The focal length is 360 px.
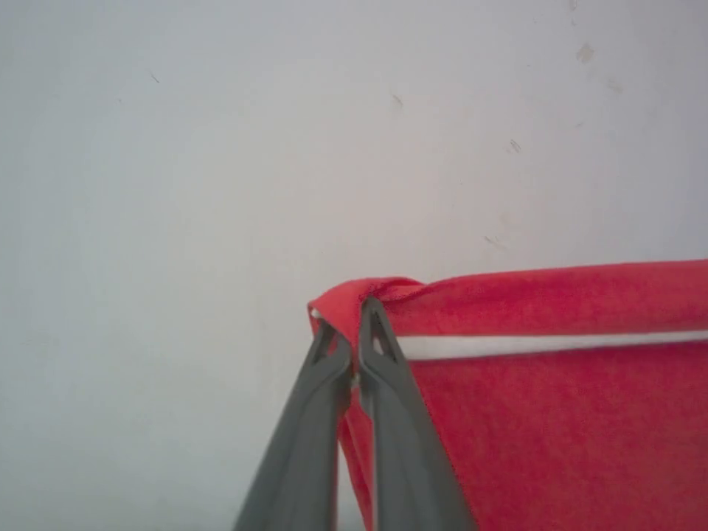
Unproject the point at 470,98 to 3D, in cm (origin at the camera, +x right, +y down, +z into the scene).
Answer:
(10.9, -15.7, 33.3)

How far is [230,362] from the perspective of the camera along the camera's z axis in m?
0.39

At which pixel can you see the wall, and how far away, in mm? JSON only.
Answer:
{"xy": [116, 185], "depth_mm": 343}

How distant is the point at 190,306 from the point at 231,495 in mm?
278

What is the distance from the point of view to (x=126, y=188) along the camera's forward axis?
13.56 inches

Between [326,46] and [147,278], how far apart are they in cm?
27.9

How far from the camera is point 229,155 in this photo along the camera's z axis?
372 millimetres

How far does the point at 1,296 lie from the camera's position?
0.35 m

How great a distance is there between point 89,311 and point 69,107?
0.674 feet

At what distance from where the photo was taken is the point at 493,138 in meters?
0.34

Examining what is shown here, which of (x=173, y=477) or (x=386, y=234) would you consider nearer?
(x=386, y=234)

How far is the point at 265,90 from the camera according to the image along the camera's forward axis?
370mm

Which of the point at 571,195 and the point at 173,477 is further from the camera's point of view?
the point at 173,477

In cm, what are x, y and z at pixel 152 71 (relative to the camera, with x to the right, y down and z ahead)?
(-20.1, -19.3, 35.6)

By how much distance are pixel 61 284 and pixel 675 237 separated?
0.63 metres

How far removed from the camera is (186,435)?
17.07 inches

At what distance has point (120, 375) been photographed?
39.3 centimetres
